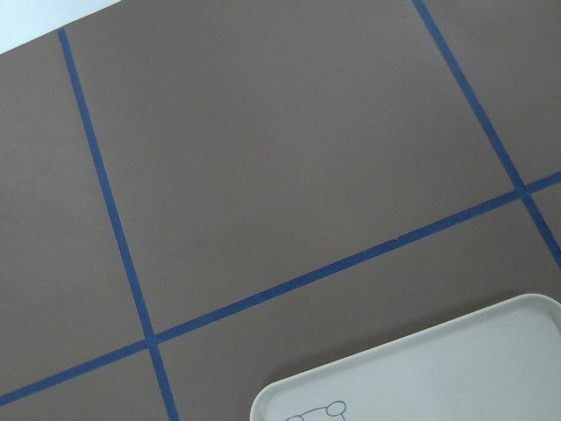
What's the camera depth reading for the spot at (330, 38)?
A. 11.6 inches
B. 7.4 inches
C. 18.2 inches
C. 18.2 inches
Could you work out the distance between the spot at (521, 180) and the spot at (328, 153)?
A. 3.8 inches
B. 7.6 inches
B. 7.6 inches
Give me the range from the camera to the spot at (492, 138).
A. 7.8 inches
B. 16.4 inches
B. 16.4 inches
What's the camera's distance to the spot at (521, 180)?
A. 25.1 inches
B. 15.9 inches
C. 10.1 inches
B. 15.9 inches
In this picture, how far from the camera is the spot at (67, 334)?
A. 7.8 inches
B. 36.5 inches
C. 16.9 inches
C. 16.9 inches
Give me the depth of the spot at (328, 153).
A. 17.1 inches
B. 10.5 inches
A. 17.1 inches
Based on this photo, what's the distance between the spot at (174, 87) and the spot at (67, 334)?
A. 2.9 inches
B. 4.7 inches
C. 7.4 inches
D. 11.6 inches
D. 11.6 inches
